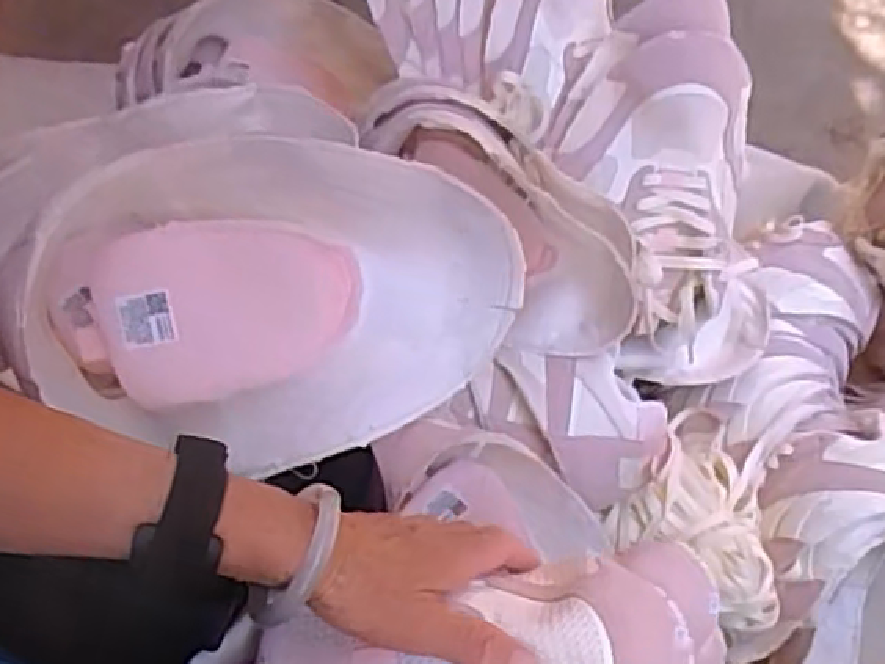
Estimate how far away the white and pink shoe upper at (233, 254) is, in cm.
44.4
